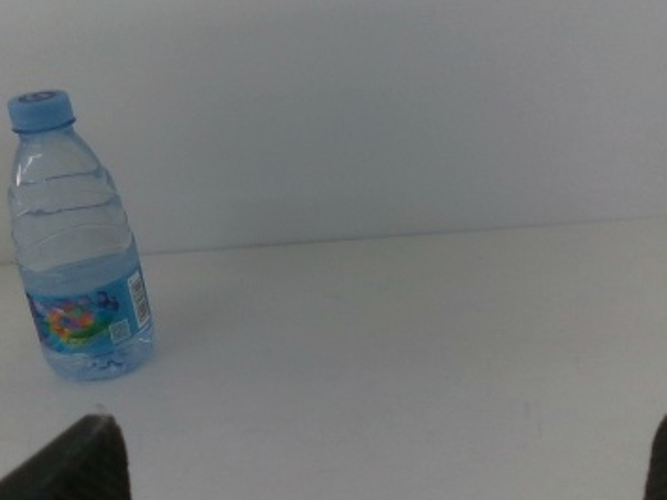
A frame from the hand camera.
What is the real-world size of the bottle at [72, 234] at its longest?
Approx. 7 inches
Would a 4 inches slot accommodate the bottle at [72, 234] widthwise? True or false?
True
